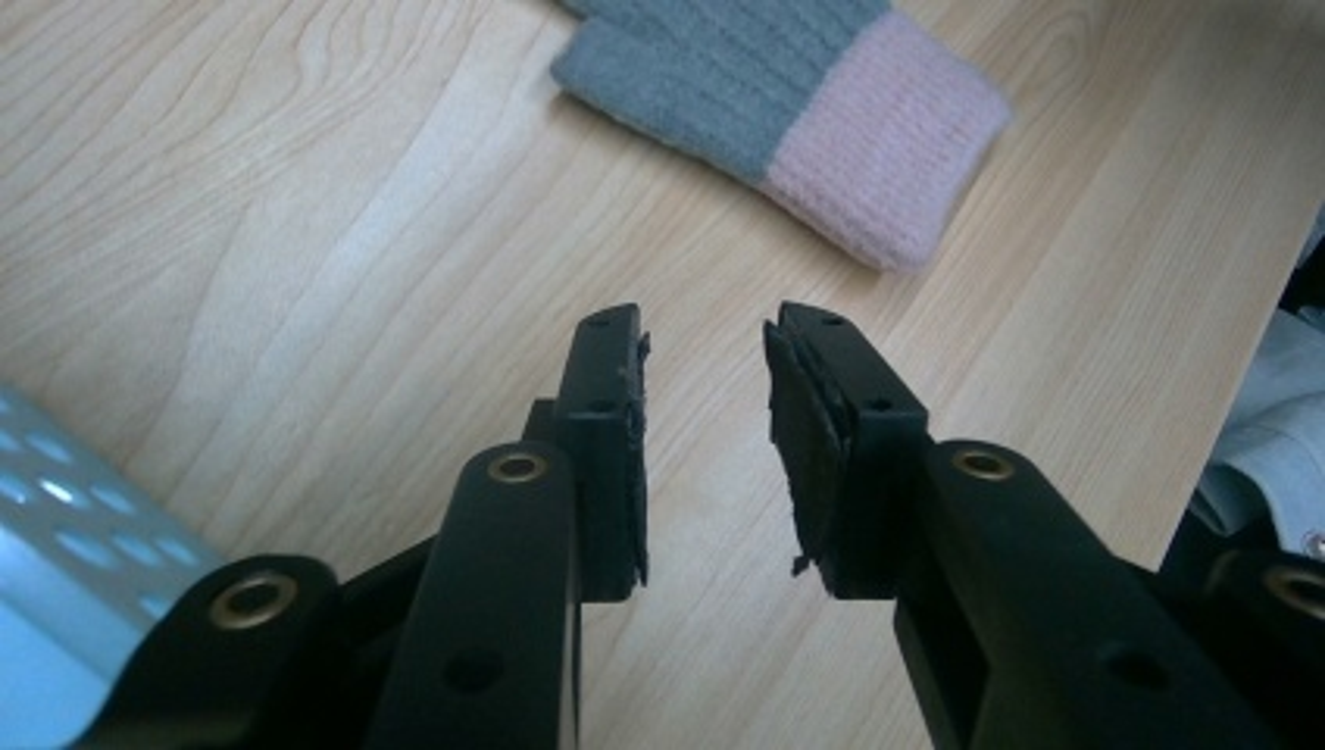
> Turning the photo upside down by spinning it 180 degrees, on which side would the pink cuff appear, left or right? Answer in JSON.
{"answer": "left"}
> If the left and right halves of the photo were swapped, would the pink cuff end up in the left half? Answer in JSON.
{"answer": "yes"}
